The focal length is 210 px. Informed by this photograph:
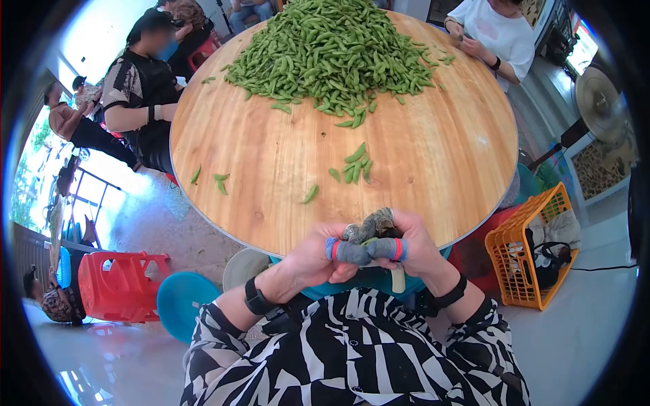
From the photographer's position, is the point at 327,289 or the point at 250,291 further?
the point at 327,289

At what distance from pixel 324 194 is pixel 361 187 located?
2.82 inches

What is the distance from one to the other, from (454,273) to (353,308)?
0.566 feet

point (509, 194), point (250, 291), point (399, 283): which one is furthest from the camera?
point (509, 194)

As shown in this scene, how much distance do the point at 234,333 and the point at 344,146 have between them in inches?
15.69

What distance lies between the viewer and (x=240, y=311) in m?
0.262

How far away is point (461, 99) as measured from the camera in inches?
16.76

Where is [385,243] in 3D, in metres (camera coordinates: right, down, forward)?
(0.069, 0.038, 0.237)

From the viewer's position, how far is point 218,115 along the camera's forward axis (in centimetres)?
45.9

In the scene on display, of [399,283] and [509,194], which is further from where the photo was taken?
[509,194]

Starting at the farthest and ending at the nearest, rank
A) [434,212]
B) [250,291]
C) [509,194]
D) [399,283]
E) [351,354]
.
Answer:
[509,194], [434,212], [399,283], [250,291], [351,354]

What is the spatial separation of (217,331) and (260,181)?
11.43 inches

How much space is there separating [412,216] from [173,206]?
1.552m

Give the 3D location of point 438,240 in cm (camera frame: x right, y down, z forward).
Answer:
(20.8, 5.3, 34.7)

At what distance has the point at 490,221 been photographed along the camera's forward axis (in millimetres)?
636

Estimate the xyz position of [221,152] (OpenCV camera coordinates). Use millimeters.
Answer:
(-243, -138, 422)

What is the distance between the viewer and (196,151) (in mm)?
434

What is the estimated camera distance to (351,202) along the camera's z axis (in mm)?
377

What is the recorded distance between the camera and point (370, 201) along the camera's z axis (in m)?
0.374

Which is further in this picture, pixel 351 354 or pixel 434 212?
pixel 434 212

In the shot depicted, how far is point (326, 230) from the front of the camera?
27.9 centimetres

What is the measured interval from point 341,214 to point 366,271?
11.8cm

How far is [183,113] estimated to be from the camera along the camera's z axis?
484 mm
